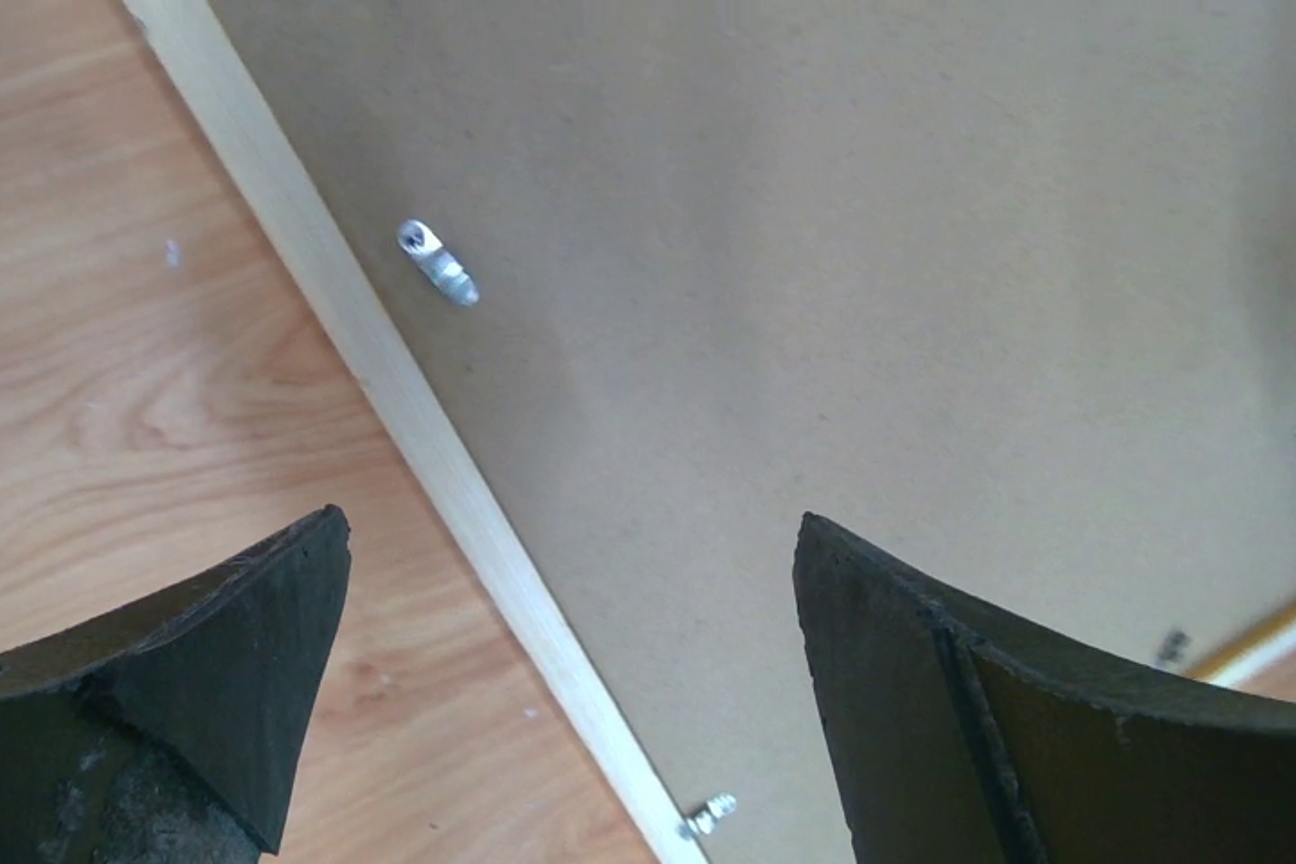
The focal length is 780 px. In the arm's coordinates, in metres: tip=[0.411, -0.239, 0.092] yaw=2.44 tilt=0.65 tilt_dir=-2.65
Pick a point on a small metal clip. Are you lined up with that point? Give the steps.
Small metal clip: at (438, 263)
Going straight down, the gripper lands at: (495, 422)
Error right in the picture ≈ -0.015 m
Error up in the picture ≈ 0.045 m
Picture right, in the arm's axes = (cos(yaw), sin(yaw)) = (cos(2.44), sin(2.44)) = (-0.764, 0.645)
Picture up, in the arm's axes = (-sin(yaw), cos(yaw)) = (-0.645, -0.764)
Move = error right × picture right + error up × picture up = -0.015 × (-0.764, 0.645) + 0.045 × (-0.645, -0.764) = (-0.018, -0.044) m
New position = tip + move = (0.411, -0.239) + (-0.018, -0.044) = (0.393, -0.283) m
Distance to move = √((-0.018)² + (-0.044)²) = 0.048 m
Lined up (within 0.02 m)? 0.048 ≥ 0.02, so no
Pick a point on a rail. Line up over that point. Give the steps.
Rail: at (393, 387)
Going straight down, the gripper lands at: (495, 422)
Error right in the picture ≈ -0.028 m
Error up in the picture ≈ 0.012 m
Picture right, in the arm's axes = (cos(yaw), sin(yaw)) = (cos(2.44), sin(2.44)) = (-0.764, 0.645)
Picture up, in the arm's axes = (-sin(yaw), cos(yaw)) = (-0.645, -0.764)
Move = error right × picture right + error up × picture up = -0.028 × (-0.764, 0.645) + 0.012 × (-0.645, -0.764) = (0.014, -0.027) m
New position = tip + move = (0.411, -0.239) + (0.014, -0.027) = (0.425, -0.266) m
Distance to move = √(0.014² + (-0.027)²) = 0.030 m
Lined up before the move (within 0.02 m)? 0.030 ≥ 0.02, so no
